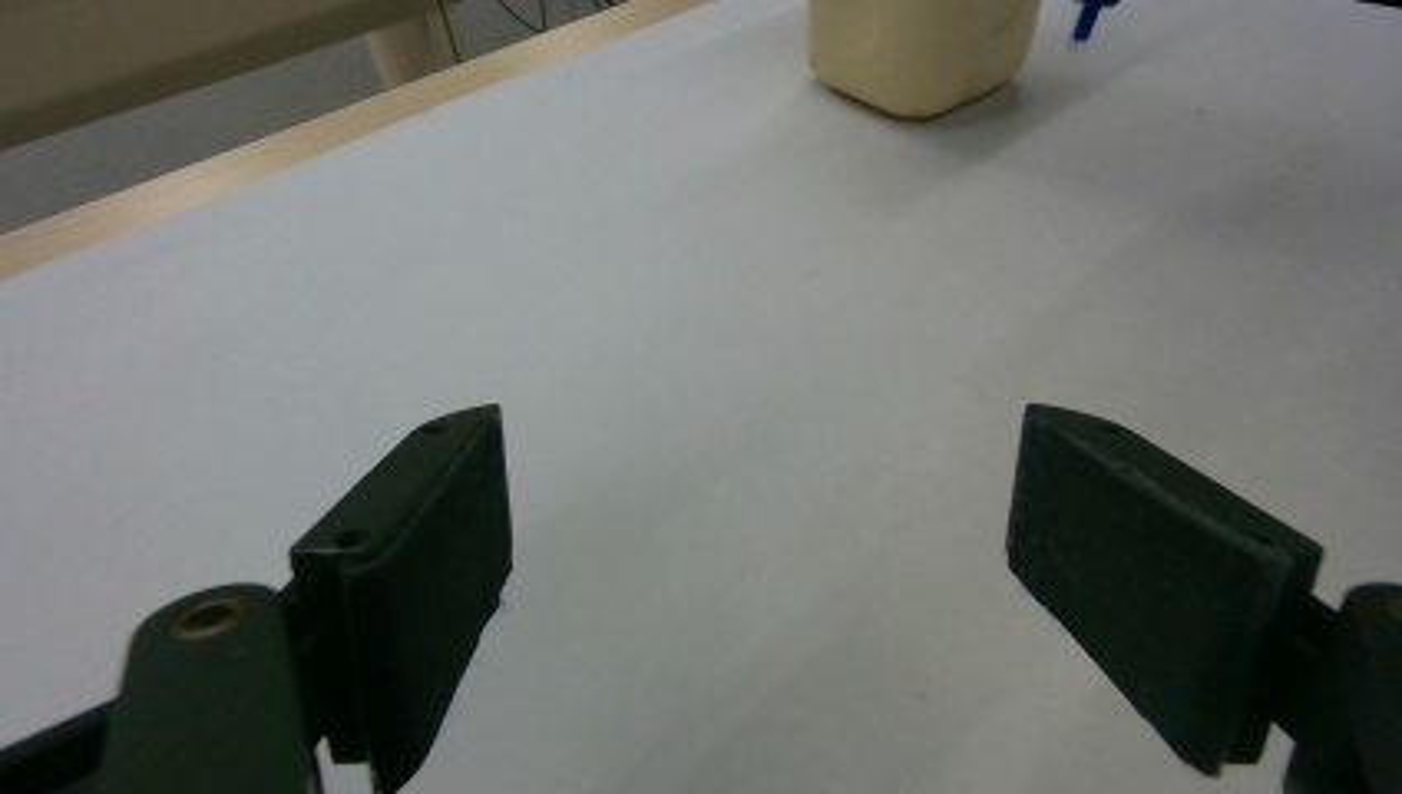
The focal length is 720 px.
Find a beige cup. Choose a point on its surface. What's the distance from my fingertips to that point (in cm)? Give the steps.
Where the fingertips would meet: pixel (761, 445), depth ≈ 11.4 cm
Beige cup: pixel (914, 57), depth ≈ 29.8 cm
Forward = object depth − fingertip depth = 29.8 − 11.4 = 18.4 cm
Right of the fingertips ≈ 8.0 cm
Down from the fingertips ≈ -14.9 cm
Total distance = √(forward² + right² + down²) = √(18.4² + 8.0² + (-14.9)²) = 25.0 cm
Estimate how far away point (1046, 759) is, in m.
0.148
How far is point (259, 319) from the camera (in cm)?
26.7
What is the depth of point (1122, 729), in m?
0.150
